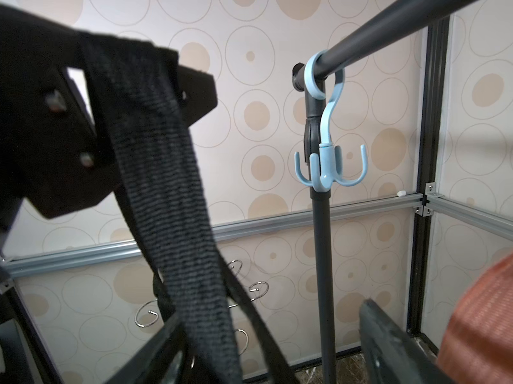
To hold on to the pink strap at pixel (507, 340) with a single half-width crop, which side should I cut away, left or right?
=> left
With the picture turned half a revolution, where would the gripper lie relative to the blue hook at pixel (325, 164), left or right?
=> right
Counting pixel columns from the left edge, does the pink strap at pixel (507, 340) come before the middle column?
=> no
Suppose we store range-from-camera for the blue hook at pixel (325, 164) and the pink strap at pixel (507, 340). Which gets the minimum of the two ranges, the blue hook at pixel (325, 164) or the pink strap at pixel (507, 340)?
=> the pink strap
